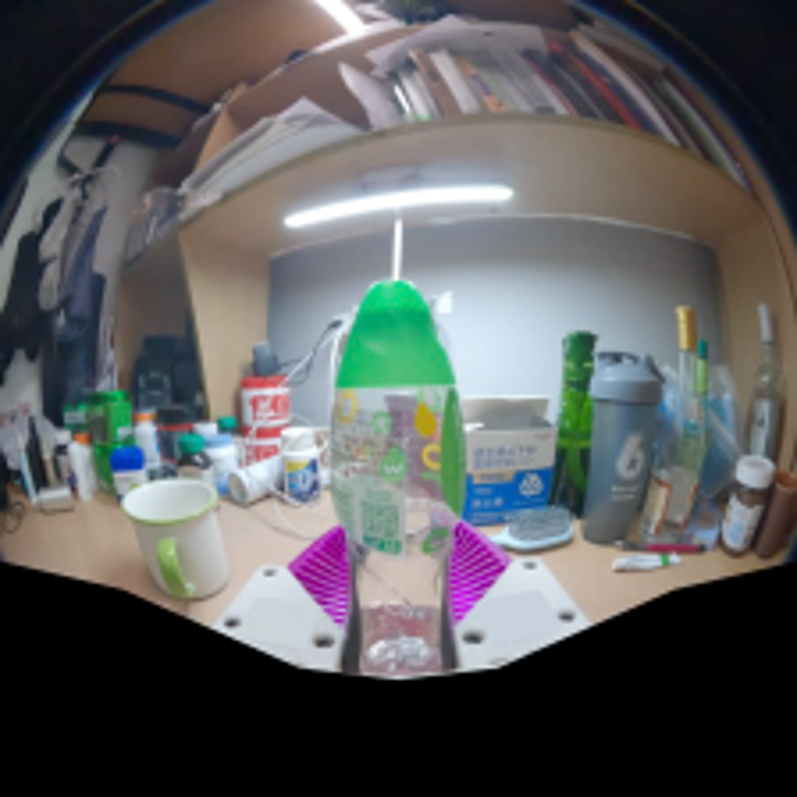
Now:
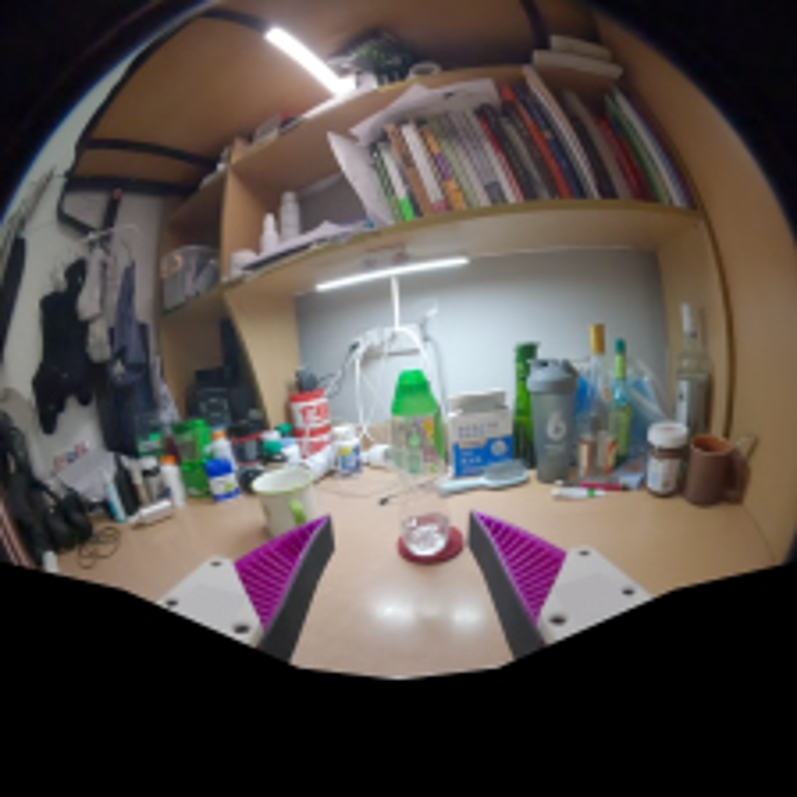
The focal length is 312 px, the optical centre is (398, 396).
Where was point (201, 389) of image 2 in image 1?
[144, 360]
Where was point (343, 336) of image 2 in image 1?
[324, 314]
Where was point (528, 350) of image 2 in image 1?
[585, 341]
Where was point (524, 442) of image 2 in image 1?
[566, 481]
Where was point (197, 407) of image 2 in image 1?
[137, 381]
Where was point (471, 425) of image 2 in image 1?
[495, 447]
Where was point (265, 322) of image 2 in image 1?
[225, 279]
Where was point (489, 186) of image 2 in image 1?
[539, 109]
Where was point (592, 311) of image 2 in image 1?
[645, 313]
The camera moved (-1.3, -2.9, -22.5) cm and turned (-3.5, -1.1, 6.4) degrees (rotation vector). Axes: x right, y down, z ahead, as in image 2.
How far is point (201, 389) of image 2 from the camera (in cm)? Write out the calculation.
Same point in image 1: (144, 360)
Lens distortion: too large to triangulate
Depth by eye ≈ 74.3 cm
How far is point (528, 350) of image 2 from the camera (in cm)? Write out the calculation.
Same point in image 1: (585, 341)
Lens distortion: too large to triangulate
Depth by eye ≈ 56.3 cm
